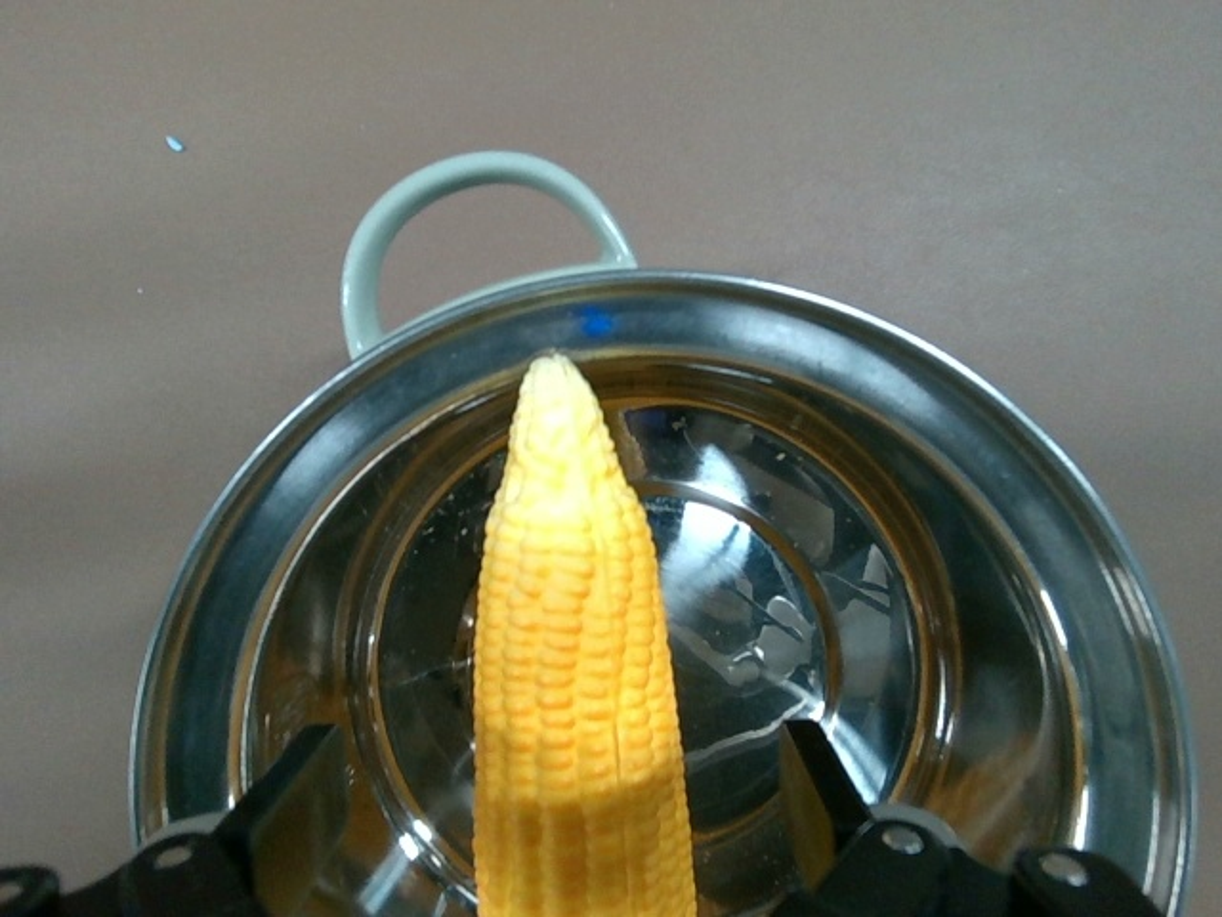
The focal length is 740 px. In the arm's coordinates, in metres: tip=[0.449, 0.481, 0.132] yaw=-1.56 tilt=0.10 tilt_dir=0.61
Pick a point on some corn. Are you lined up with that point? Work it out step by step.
Corn: at (583, 831)
Where the gripper would land: (567, 730)
Gap right in the picture ≈ 0.004 m
Gap up in the picture ≈ -0.015 m
Picture right, in the arm's axes = (cos(yaw), sin(yaw)) = (cos(-1.56), sin(-1.56)) = (0.011, -1.000)
Picture up, in the arm's axes = (-sin(yaw), cos(yaw)) = (1.000, 0.011)
Move = gap right × picture right + gap up × picture up = 0.004 × (0.011, -1.000) + (-0.015) × (1.000, 0.011) = (-0.015, -0.004) m
Target = tip + move = (0.449, 0.481) + (-0.015, -0.004) = (0.434, 0.477) m
Length of the move = √((-0.015)² + (-0.004)²) = 0.016 m
Lined up (within 0.02 m)? 0.016 < 0.02, so yes
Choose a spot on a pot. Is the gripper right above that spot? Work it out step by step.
Pot: at (898, 572)
Where the gripper would land: (567, 730)
Gap right in the picture ≈ 0.107 m
Gap up in the picture ≈ 0.016 m
Picture right, in the arm's axes = (cos(yaw), sin(yaw)) = (cos(-1.56), sin(-1.56)) = (0.011, -1.000)
Picture up, in the arm's axes = (-sin(yaw), cos(yaw)) = (1.000, 0.011)
Move = gap right × picture right + gap up × picture up = 0.107 × (0.011, -1.000) + 0.016 × (1.000, 0.011) = (0.017, -0.107) m
Target = tip + move = (0.449, 0.481) + (0.017, -0.107) = (0.466, 0.374) m
Length of the move = √(0.017² + (-0.107)²) = 0.108 m
Lined up (within 0.02 m)? 0.108 ≥ 0.02, so no
